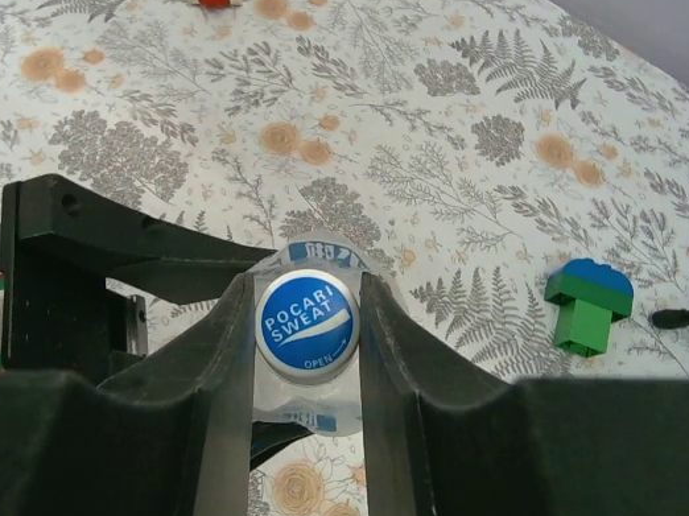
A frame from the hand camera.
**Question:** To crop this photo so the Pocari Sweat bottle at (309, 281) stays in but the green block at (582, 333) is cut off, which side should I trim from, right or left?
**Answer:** Right

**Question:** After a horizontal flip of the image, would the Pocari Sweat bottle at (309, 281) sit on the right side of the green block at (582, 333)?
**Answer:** Yes

